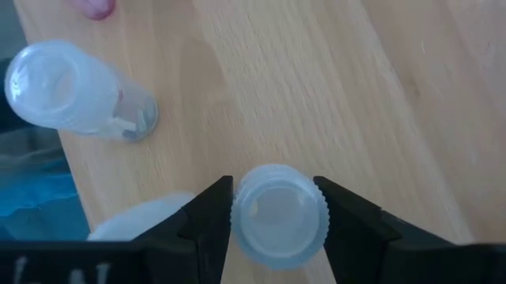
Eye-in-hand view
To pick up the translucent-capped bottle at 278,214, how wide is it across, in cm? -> about 3.2 centimetres
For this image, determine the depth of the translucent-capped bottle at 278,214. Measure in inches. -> about 3.2 inches
